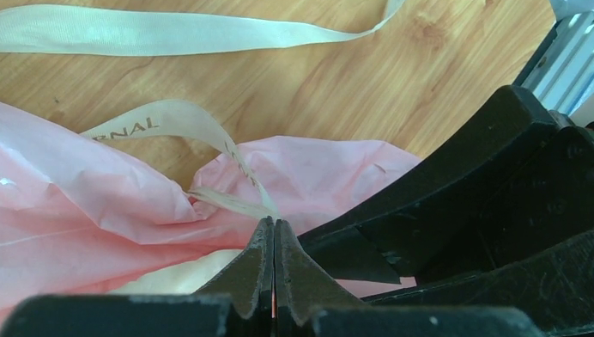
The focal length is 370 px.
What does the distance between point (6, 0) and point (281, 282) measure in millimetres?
207

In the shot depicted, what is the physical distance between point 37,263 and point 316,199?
154mm

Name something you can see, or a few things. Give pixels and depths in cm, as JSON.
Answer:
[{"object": "crumpled pale pink wrapping paper", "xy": [36, 196], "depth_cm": 14.8}]

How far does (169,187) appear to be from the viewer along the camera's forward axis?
6.84 inches

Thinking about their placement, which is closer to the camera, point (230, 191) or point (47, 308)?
point (47, 308)

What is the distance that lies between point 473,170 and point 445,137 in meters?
0.239

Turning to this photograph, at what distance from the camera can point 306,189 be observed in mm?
241

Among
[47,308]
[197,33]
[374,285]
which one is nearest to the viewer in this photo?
[47,308]

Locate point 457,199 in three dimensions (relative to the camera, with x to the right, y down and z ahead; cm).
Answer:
(5.9, 1.2, 13.8)

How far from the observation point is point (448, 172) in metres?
0.134

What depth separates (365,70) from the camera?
0.298 m

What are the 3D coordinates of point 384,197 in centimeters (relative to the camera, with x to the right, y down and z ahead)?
(3.3, 1.1, 14.5)

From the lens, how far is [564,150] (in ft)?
0.386

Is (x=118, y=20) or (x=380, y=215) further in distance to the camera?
(x=118, y=20)

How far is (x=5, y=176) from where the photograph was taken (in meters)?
0.142

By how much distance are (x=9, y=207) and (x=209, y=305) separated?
165 mm

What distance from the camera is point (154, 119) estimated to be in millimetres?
221

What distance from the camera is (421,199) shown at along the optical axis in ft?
0.447
